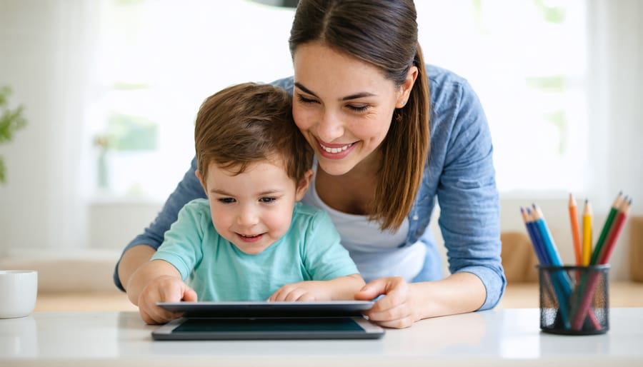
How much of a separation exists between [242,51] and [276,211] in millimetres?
3437

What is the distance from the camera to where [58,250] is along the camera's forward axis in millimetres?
3723

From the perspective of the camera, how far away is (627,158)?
420 centimetres

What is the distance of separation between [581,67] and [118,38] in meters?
2.96

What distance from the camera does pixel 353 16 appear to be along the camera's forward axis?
1.12 meters

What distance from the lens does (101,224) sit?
455 cm

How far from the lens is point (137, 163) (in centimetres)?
458

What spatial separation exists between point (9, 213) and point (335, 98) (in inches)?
158

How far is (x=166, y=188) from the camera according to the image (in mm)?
4500

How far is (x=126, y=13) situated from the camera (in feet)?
14.9

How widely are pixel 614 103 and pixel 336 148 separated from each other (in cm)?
352

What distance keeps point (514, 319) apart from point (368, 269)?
61 centimetres

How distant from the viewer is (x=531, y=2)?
4320 mm

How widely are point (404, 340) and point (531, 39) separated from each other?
3.88m

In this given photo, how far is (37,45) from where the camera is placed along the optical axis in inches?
177

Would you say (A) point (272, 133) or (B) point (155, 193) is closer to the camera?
(A) point (272, 133)

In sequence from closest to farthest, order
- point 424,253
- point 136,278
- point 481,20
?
1. point 136,278
2. point 424,253
3. point 481,20

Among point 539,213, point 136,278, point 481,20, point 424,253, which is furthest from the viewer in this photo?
point 481,20

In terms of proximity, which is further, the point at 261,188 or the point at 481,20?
the point at 481,20

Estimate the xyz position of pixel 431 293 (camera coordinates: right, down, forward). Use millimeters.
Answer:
(164, 164, 1037)

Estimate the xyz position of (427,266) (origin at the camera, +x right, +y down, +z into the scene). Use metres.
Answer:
(0.26, 0.21, 1.72)

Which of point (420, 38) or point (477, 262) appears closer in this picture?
point (477, 262)

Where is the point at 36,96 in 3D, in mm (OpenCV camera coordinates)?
(-1849, -567, 4512)
